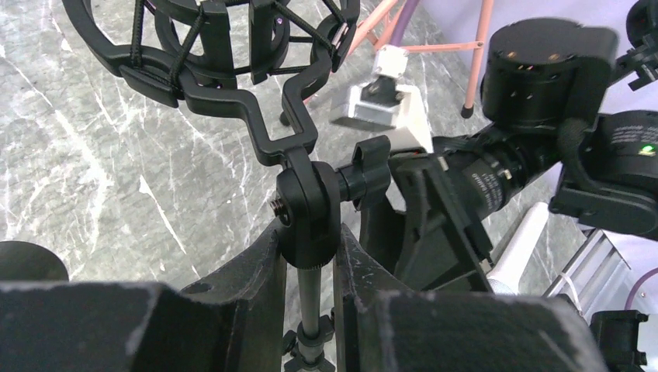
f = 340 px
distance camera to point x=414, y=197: 8 inches
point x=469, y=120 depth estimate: 24 inches
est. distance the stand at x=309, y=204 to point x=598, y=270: 28 inches
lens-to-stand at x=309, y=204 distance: 4 inches
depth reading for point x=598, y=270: 23 inches
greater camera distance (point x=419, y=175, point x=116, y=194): point x=116, y=194
